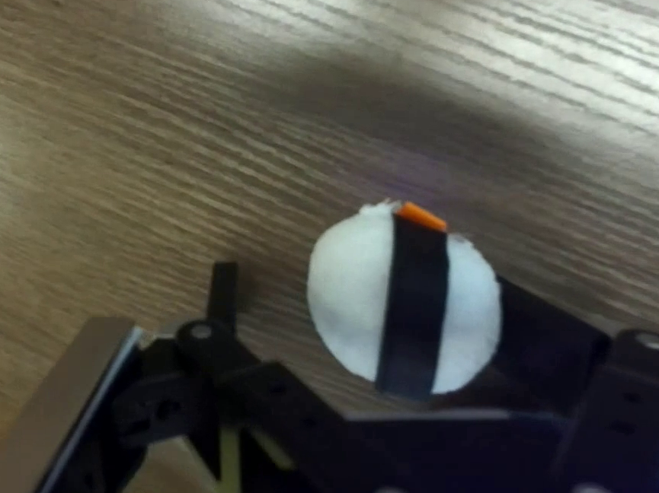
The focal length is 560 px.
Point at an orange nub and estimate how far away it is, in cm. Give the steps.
Pixel: (413, 213)
Opposite edges: (401, 207), (446, 225)
Apparent span = √((446 - 401)² + (225 - 207)²) = 48 px
Actual span ≈ 1.3 cm
Distance = focal length × actual span / apparent span = 560 × 1.3 / 48 = 15.2 cm
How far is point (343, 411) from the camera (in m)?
0.178
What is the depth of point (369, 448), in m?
0.077
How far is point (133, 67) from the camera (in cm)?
17.5
